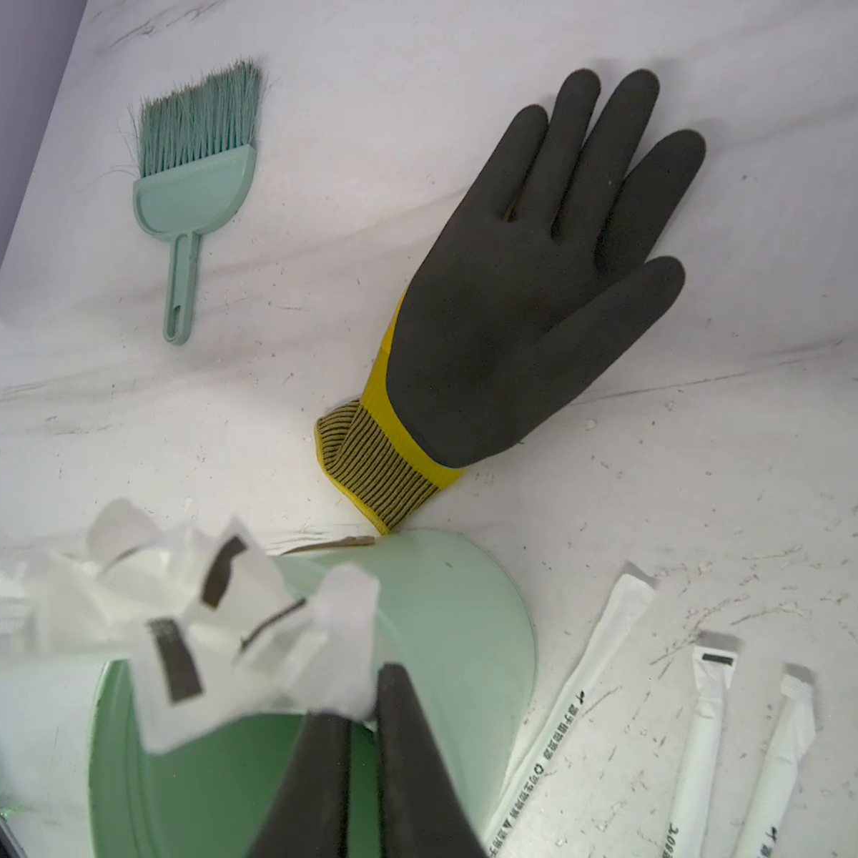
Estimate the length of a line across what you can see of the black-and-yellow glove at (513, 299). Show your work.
Actual size ≈ 10.7 cm
Endpoints: (432, 247), (611, 363)
Size in the image = sqrt((611 - 432)^2 + (363 - 247)^2) = 213 px
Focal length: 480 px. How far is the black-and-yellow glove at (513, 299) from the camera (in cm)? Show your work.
Distance from the camera = focal length * actual size / size in the image = 480 * 10.7 / 213 = 24.1 cm
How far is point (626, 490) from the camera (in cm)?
22.2
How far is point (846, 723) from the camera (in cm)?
18.0
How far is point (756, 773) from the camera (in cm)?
19.0
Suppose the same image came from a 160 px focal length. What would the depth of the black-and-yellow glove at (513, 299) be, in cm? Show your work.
Distance from the camera = focal length * actual size / size in the image = 160 * 10.7 / 213 = 8.0 cm
